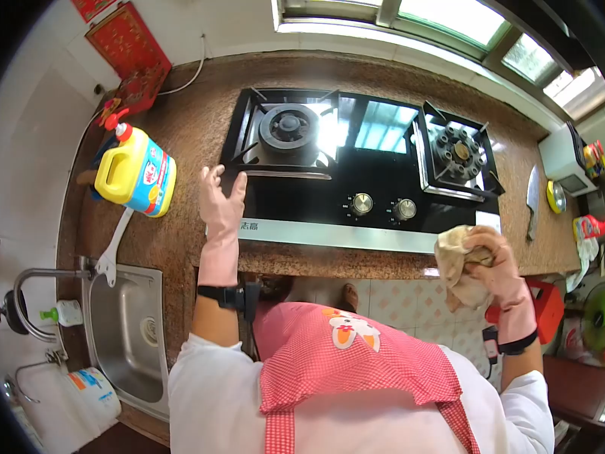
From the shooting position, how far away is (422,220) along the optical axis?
111.9cm

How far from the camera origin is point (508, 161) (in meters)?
0.50

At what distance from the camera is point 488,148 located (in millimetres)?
428

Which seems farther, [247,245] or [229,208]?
[247,245]

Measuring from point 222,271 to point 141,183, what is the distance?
248 millimetres

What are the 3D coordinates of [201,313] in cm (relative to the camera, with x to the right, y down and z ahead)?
(-16.1, 13.3, 32.0)

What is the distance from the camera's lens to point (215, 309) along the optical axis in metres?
0.33

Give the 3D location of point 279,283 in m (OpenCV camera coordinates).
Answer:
(-0.109, 0.264, 1.062)

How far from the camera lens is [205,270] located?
13.51 inches

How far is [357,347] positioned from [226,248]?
0.25 m

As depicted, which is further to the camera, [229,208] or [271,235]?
[271,235]

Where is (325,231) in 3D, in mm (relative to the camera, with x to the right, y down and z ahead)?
(44, 8, 455)

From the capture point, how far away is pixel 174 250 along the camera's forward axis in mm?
477

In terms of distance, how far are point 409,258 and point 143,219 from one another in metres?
0.65

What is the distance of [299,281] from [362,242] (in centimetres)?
75.9

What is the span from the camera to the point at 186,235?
19.08 inches

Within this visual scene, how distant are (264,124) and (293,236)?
24.7 cm

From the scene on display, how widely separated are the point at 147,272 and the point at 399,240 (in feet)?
1.94

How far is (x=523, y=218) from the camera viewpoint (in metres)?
0.46

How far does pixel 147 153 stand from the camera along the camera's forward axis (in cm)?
36.8
